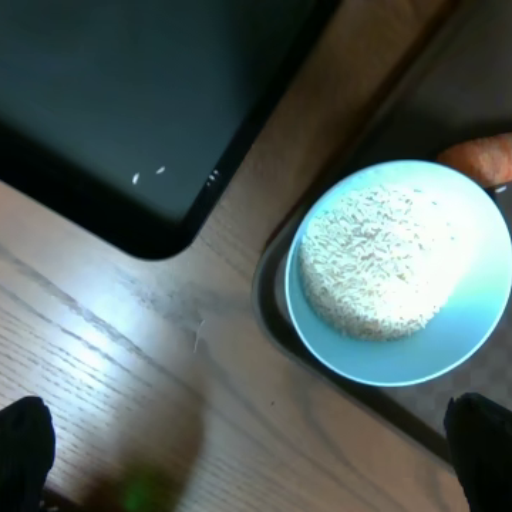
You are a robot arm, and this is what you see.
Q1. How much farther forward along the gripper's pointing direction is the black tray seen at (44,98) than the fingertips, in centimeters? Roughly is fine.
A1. Looking down the gripper's axis, the fingertips are behind the black tray seen at (44,98) by 20 centimeters.

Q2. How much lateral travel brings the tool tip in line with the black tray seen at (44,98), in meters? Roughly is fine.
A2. With respect to the gripper tips, the lateral displacement of the black tray seen at (44,98) is 0.11 meters left.

